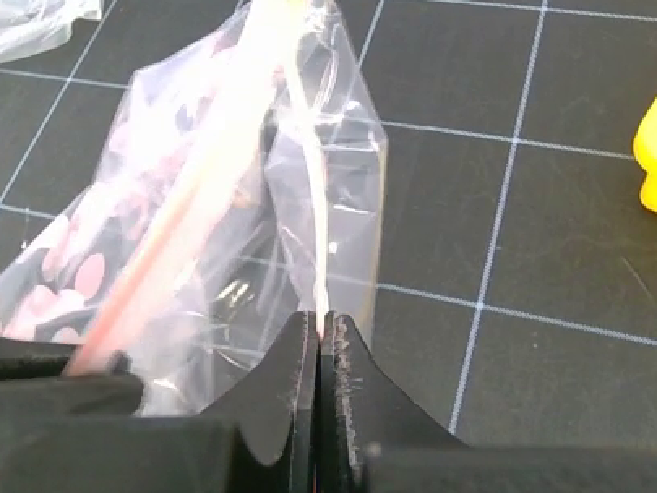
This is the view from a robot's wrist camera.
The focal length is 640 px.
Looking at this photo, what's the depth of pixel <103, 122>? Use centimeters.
43.8 cm
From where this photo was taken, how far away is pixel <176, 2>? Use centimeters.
48.0 cm
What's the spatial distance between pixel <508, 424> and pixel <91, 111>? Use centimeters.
34.0 cm
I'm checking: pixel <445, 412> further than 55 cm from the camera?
No
